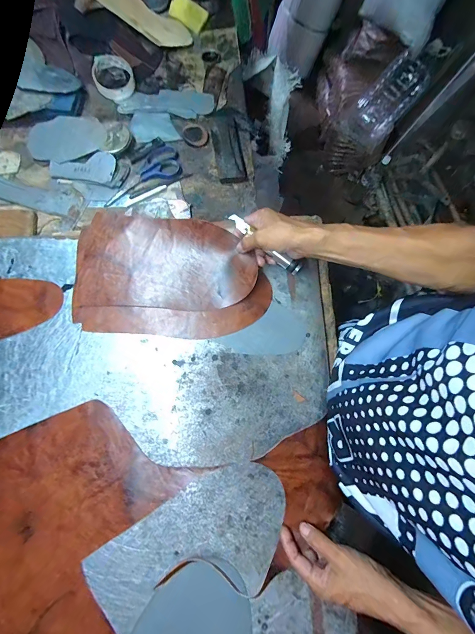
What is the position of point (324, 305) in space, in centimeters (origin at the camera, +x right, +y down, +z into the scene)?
(15.1, -1.9, 51.6)

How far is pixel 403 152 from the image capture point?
58.73 inches

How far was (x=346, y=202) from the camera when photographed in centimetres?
171.6

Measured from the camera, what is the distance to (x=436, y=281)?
1.258ft

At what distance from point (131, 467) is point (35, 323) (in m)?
0.289

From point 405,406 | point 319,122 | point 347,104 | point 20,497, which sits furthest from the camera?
point 319,122

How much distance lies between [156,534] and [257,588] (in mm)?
160

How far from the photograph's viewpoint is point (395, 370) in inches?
12.82

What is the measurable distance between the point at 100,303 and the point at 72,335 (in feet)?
0.229

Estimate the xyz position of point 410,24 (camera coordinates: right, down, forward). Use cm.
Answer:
(71.0, -119.6, 121.7)

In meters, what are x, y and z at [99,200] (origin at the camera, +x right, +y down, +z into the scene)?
(-0.275, -0.231, 0.589)

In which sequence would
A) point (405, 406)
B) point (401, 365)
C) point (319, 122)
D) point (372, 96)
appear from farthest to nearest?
point (319, 122)
point (372, 96)
point (401, 365)
point (405, 406)

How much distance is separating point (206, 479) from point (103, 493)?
0.155m

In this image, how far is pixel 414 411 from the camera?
0.870 ft

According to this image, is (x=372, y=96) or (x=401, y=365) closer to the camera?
(x=401, y=365)

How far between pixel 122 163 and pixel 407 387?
63.6cm

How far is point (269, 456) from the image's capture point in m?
0.410

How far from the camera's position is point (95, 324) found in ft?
1.661

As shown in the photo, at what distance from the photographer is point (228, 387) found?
485 millimetres

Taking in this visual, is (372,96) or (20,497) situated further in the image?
(372,96)

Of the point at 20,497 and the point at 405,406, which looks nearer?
the point at 405,406

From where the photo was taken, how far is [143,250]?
0.535m

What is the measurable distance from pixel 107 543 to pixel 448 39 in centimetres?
191.9
